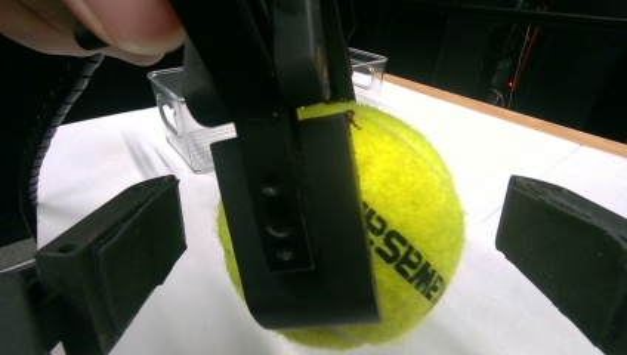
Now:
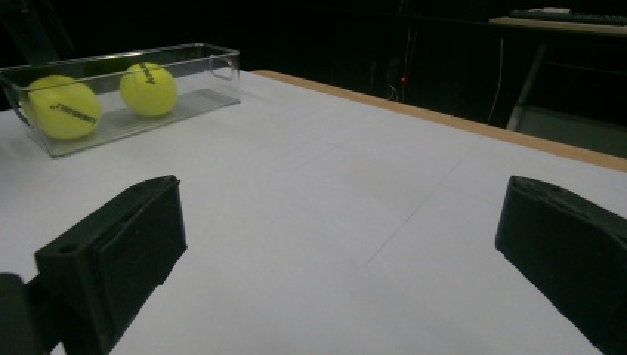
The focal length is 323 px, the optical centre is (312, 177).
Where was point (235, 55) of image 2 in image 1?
[382, 62]
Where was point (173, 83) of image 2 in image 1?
hidden
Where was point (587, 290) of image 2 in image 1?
on the gripper
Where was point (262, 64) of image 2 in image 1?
hidden
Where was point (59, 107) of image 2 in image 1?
hidden
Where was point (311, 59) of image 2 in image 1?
[411, 58]
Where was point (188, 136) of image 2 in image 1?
hidden
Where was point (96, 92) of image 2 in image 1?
hidden
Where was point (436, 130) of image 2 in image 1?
out of view
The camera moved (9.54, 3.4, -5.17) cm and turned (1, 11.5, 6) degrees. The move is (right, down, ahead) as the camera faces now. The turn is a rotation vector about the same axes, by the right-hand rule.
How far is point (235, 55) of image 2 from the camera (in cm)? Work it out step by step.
Match in image 1: (382, 62)
Lens distortion: small
Without the rotation = (382, 62) rotated by (-1, -11.5, -6) degrees = (304, 67)
Shift in x = 304 − 235 = 69 px
Pixels from centre = 304 − 312 = -8 px
Depth = (focal length × move right − pixels from centre × move ahead) / shift = (323 × 9.54 − (-8) × (-5.17)) / 69 = (3081.42 − 41.36) / 69 = 3040.06 / 69 = 44.1 cm
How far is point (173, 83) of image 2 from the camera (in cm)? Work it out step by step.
Match in image 1: hidden, so can't triangulate
Depth by eye ≈ 39.2 cm
